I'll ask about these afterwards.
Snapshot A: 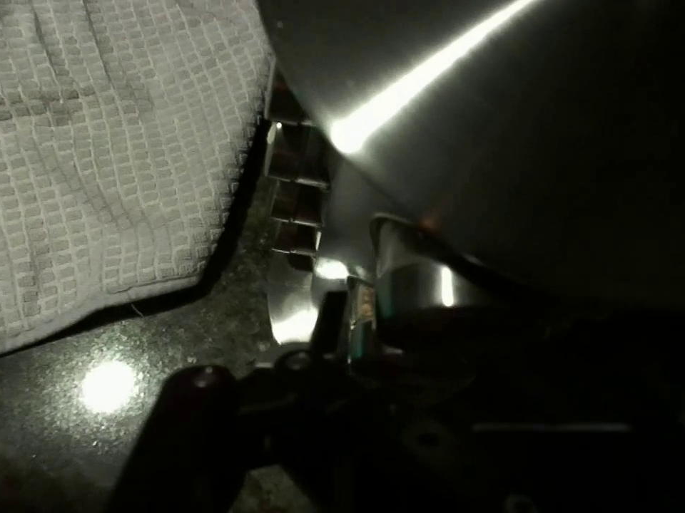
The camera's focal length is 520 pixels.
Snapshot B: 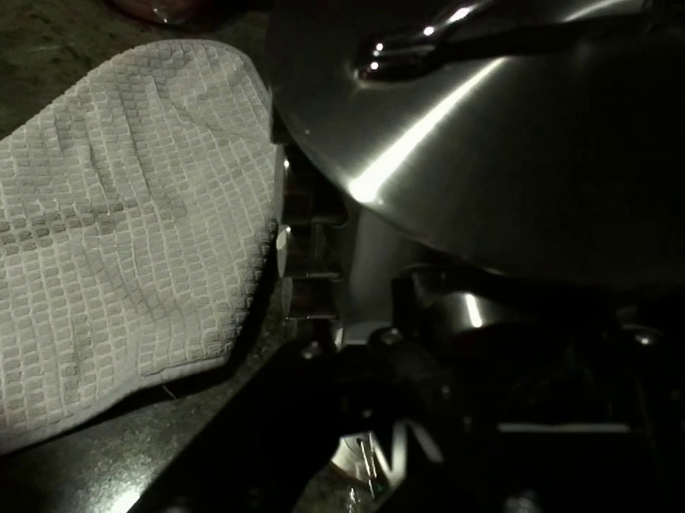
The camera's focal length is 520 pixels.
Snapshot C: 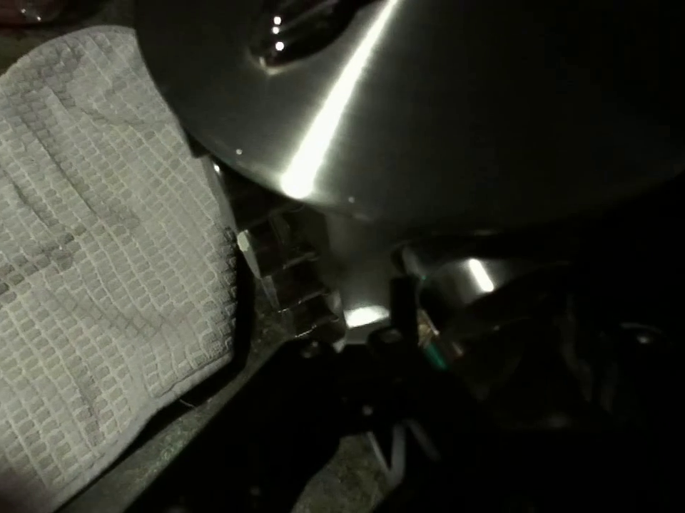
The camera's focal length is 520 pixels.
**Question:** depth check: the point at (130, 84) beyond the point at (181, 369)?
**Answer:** yes

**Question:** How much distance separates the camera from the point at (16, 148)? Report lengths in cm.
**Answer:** 54.7 centimetres

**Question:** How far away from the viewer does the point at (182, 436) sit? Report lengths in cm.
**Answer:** 43.1 centimetres

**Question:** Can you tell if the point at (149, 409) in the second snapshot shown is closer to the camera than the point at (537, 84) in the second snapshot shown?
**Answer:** no

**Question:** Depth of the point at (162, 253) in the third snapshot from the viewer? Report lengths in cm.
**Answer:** 48.3 centimetres

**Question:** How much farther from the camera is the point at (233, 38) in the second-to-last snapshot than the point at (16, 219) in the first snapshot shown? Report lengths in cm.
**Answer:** 25.8 centimetres

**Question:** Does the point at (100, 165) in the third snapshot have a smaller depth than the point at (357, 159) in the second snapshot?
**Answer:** no

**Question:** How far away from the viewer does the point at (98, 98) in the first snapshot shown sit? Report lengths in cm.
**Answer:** 46.8 centimetres

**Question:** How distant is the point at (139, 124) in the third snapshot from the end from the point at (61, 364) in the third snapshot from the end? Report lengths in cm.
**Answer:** 20.4 centimetres

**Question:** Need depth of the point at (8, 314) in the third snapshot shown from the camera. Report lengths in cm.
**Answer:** 48.5 centimetres

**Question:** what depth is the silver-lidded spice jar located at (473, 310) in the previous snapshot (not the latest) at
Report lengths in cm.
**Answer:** 13.4 centimetres

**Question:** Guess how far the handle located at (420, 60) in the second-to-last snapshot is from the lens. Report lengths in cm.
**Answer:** 14.5 centimetres

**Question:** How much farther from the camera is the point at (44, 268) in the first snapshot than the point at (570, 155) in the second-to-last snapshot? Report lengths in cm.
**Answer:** 28.1 centimetres

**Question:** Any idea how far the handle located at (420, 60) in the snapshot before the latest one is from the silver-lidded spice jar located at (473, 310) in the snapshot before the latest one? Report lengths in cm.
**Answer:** 7.1 centimetres

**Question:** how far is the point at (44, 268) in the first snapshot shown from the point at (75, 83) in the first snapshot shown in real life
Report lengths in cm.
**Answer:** 16.3 centimetres

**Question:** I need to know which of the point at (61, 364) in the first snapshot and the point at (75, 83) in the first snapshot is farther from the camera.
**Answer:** the point at (75, 83) in the first snapshot

